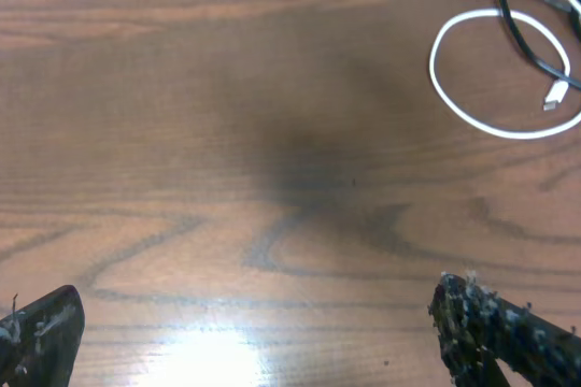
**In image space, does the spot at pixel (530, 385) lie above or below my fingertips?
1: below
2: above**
1

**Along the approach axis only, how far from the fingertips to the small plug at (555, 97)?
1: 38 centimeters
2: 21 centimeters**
2

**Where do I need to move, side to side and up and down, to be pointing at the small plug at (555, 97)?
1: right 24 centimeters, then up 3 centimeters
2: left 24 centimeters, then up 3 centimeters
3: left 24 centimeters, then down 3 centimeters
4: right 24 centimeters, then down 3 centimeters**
1

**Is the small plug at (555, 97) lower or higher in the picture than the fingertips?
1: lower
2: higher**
2

